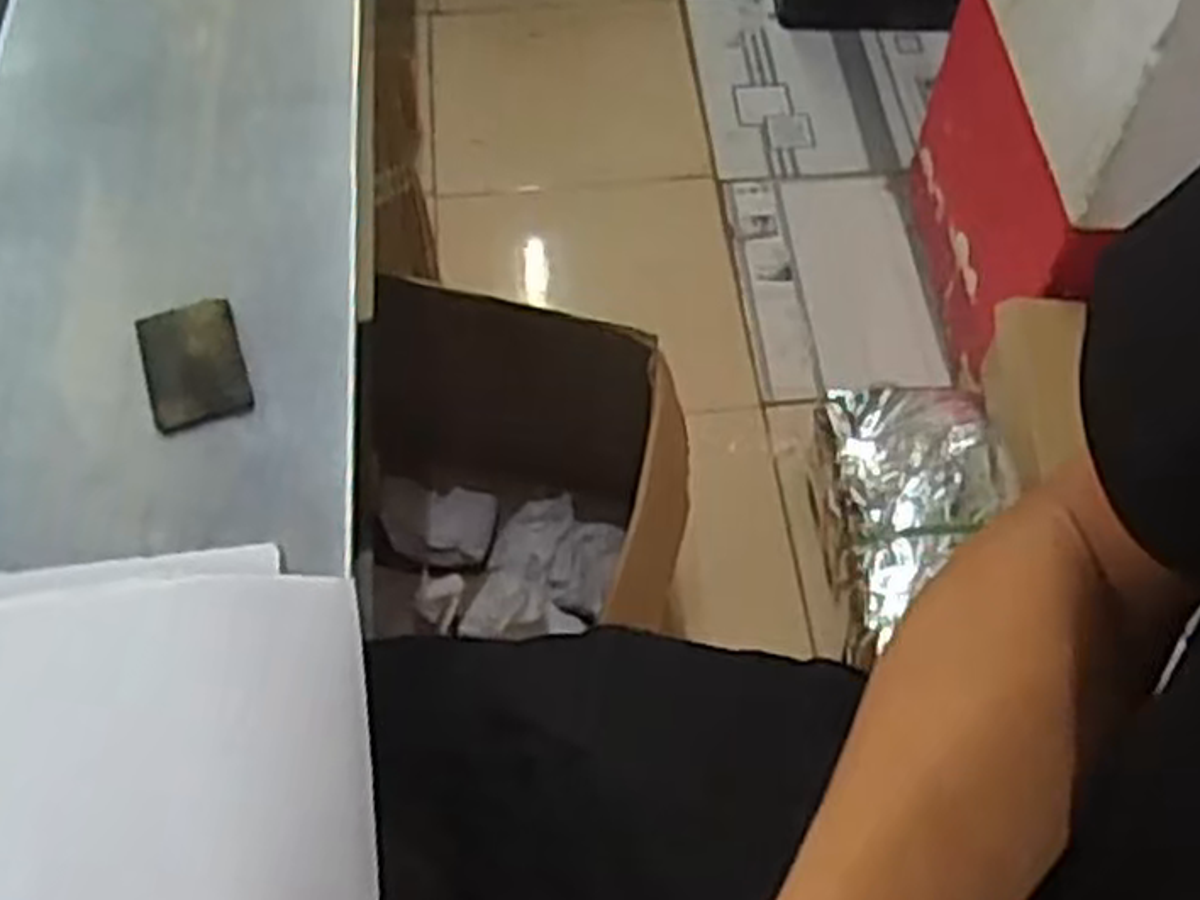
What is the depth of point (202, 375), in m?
0.639
